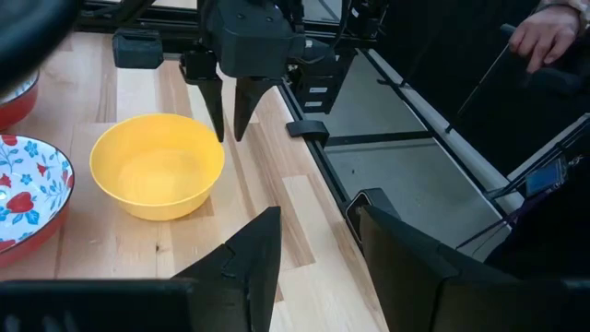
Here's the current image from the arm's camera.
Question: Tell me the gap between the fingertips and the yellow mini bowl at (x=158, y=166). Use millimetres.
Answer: ~275 millimetres

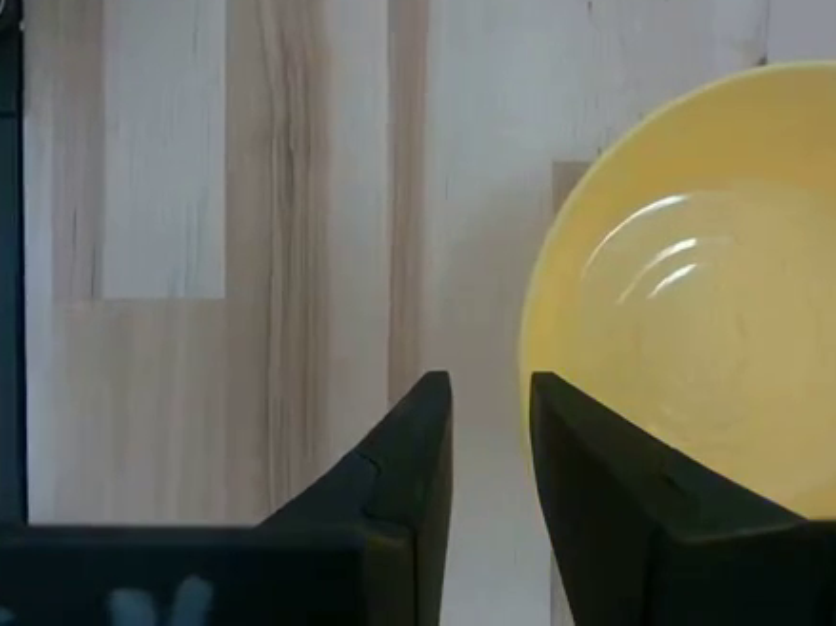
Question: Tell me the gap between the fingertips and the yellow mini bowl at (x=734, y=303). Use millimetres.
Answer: ~88 millimetres

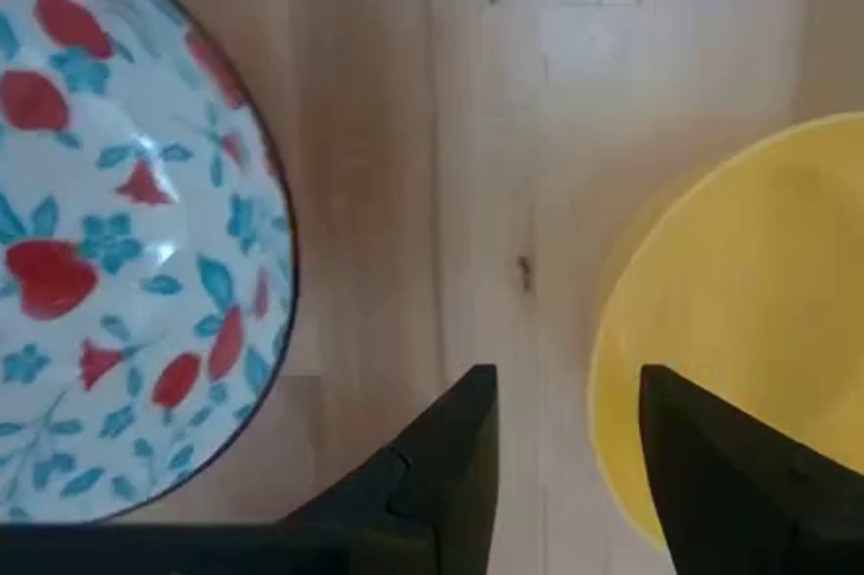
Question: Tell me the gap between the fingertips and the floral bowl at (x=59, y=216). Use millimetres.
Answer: ~131 millimetres

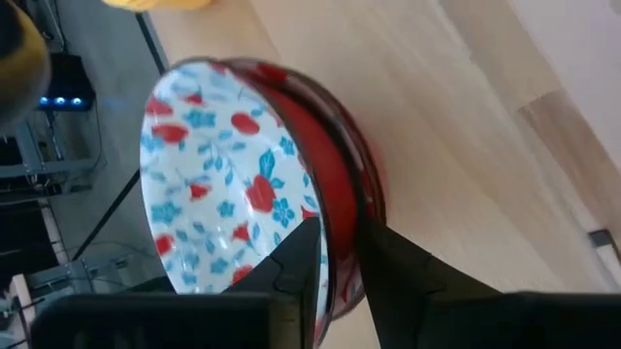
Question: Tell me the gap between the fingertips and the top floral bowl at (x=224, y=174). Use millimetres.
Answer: ~78 millimetres

